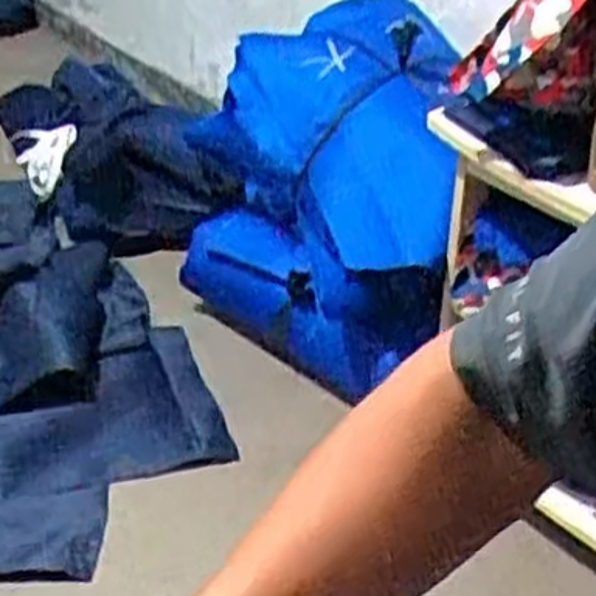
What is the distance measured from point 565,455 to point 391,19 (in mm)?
1323

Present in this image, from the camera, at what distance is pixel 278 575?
0.444 m

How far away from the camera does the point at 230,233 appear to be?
1779 mm

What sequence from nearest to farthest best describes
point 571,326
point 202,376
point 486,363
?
point 571,326 < point 486,363 < point 202,376

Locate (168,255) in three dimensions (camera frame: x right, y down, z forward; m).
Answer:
(-0.237, -0.078, 1.943)

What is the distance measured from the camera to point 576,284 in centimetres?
39.0

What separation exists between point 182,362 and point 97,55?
3.824 feet

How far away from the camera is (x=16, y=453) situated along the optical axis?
1.581 metres

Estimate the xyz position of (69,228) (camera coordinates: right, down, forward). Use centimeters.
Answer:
(-43.7, -13.1, 203.1)

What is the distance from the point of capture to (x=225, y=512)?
1.521 metres

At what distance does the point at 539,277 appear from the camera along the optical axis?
418 mm

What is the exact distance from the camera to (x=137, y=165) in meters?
1.902

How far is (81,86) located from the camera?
215.9 centimetres

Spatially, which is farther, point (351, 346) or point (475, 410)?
point (351, 346)

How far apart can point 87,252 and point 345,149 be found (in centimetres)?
58.8

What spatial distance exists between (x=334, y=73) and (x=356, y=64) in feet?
0.134

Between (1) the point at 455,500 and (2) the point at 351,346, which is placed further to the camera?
(2) the point at 351,346

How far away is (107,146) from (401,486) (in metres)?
1.809

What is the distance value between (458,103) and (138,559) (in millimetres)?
743

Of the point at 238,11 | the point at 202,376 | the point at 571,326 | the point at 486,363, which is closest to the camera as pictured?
the point at 571,326

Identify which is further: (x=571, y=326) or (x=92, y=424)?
(x=92, y=424)

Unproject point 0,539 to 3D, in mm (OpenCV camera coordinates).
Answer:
(-422, 343, 1496)

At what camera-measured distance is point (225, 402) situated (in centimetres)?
172.1
